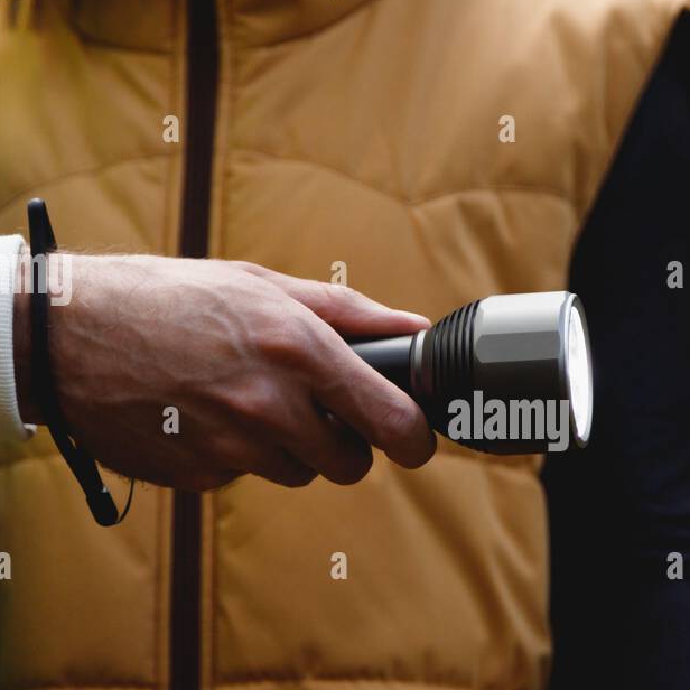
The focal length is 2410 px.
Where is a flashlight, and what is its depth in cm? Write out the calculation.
Position in the image: (500, 373)
Opposite edges: (352, 346), (594, 382)
Apparent size = √((594 − 352)² + (382 − 346)²) = 245 px
True size ≈ 9.1 cm
Depth = focal length × true size / apparent size = 2410 × 9.1 / 245 = 89.5 cm
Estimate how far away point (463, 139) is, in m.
1.122
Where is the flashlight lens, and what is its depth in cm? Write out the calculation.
Position in the image: (579, 373)
Opposite edges: (572, 307), (583, 438)
Apparent size = √((583 − 572)² + (438 − 307)²) = 131 px
True size ≈ 5.0 cm
Depth = focal length × true size / apparent size = 2410 × 5.0 / 131 = 92.0 cm
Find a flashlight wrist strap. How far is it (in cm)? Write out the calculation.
Position in the image: (46, 374)
Opposite edges: (28, 205), (99, 523)
Apparent size = √((99 − 28)² + (523 − 205)²) = 326 px
True size ≈ 12.2 cm
Depth = focal length × true size / apparent size = 2410 × 12.2 / 326 = 90.2 cm
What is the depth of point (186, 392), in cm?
89.8
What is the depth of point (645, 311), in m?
1.159
